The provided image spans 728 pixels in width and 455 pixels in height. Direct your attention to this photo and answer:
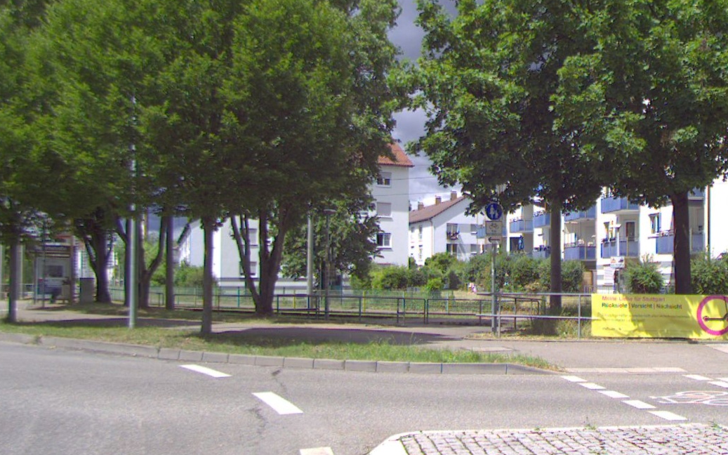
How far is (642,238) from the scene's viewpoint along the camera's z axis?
38.6 m

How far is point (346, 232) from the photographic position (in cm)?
4341

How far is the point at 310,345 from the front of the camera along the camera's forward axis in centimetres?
1295

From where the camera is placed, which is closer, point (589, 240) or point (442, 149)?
point (442, 149)

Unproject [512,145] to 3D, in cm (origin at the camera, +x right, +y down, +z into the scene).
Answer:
(348, -185, 1593)

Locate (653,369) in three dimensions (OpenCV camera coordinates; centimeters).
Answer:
(461, 217, 1035)

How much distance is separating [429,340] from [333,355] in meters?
3.36

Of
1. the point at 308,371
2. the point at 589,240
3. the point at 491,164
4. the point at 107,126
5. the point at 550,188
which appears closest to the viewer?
the point at 308,371

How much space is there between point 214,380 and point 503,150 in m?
10.0

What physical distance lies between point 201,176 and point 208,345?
2869 mm

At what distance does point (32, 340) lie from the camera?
14.5 meters

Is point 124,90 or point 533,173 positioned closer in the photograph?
point 124,90

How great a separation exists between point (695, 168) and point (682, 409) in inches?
290

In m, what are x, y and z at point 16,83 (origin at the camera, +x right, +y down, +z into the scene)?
(-8.11, -3.27, 18.57)

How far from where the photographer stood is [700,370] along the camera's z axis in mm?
10170

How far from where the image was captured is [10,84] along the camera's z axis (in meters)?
17.9

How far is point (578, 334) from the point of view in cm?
1454

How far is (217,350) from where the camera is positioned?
40.0 feet

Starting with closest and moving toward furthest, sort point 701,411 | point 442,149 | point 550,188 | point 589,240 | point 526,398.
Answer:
point 701,411 < point 526,398 < point 442,149 < point 550,188 < point 589,240

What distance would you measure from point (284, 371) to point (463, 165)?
21.8 ft

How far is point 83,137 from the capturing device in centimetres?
1306

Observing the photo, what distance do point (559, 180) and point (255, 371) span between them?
45.3 ft

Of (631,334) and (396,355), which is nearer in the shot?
(396,355)
